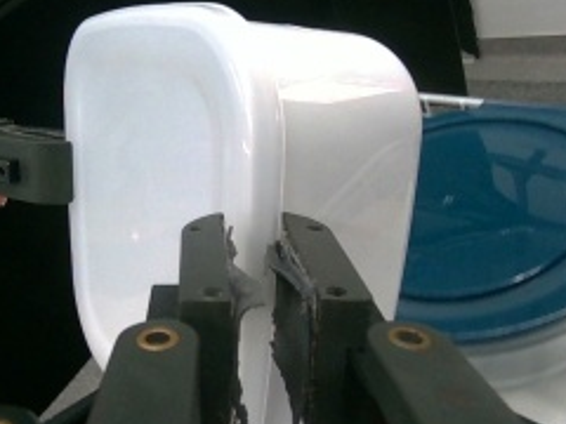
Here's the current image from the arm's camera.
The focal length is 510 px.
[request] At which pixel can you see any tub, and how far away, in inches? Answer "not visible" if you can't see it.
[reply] column 170, row 159, 5.8in
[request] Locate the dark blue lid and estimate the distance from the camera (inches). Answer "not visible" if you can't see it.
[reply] column 524, row 229, 9.2in
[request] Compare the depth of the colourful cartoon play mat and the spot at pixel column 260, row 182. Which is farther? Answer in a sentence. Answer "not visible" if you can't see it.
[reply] not visible
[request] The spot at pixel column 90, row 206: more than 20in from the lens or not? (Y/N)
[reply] N
